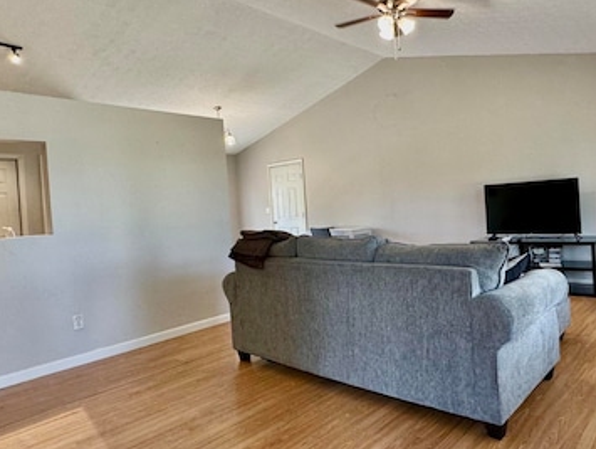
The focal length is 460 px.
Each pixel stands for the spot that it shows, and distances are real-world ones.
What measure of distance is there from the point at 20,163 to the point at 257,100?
110 inches

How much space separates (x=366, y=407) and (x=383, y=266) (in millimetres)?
837

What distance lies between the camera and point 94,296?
13.9 ft

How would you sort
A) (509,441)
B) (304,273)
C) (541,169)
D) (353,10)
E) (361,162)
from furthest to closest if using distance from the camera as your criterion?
1. (361,162)
2. (541,169)
3. (353,10)
4. (304,273)
5. (509,441)

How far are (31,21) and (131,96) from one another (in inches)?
53.9

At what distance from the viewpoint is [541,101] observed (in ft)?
16.9

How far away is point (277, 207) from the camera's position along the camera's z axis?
8.30 meters

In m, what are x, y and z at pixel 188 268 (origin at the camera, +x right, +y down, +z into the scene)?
(-1.06, 0.43, 4.84)

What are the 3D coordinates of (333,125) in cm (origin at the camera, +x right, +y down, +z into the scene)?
(61, -159, 724)

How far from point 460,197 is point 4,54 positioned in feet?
16.7

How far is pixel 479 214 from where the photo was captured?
586 centimetres

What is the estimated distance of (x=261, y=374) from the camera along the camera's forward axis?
3.42 metres

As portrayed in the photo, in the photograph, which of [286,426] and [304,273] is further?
[304,273]

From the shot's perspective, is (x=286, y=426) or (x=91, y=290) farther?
(x=91, y=290)

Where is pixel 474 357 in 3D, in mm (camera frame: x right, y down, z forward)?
(883, 654, 2191)

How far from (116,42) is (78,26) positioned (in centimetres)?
36

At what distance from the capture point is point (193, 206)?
16.0 ft

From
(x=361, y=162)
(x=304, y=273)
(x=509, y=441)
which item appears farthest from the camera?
(x=361, y=162)

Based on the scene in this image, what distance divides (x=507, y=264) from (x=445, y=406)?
2.87ft

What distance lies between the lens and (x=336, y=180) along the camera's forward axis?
7.31 m

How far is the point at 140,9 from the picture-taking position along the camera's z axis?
3.89 metres

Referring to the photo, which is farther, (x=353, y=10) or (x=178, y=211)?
(x=178, y=211)

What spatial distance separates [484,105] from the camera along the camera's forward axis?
5.62 metres
